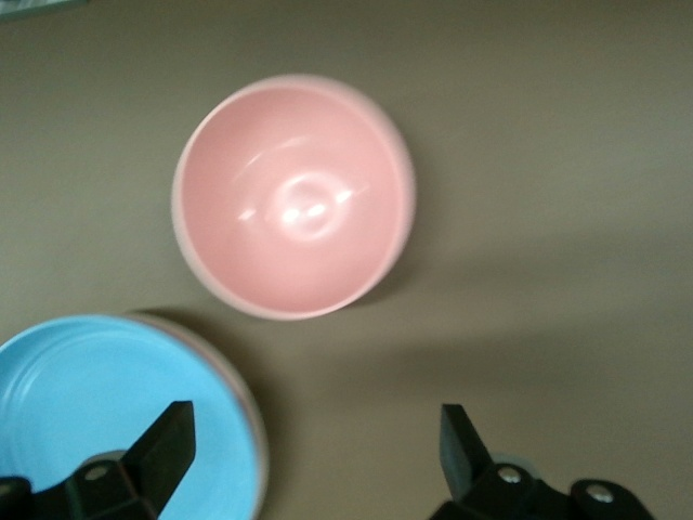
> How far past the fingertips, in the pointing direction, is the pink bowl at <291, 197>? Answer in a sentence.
The fingertips would draw even with the pink bowl at <291, 197> after a forward move of 13.0 centimeters.
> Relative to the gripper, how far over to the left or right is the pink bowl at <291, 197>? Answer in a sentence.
The lateral offset of the pink bowl at <291, 197> from the gripper fingertips is 2.7 centimeters left.
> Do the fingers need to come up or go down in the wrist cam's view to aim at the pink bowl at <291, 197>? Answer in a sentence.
To line up on the pink bowl at <291, 197>, the camera view shows the gripper should go up.
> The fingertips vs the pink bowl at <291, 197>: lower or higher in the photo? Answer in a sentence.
In the photo, the fingertips appear lower than the pink bowl at <291, 197>.
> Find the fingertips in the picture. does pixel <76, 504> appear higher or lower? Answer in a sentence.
Pixel <76, 504> is lower in the picture.
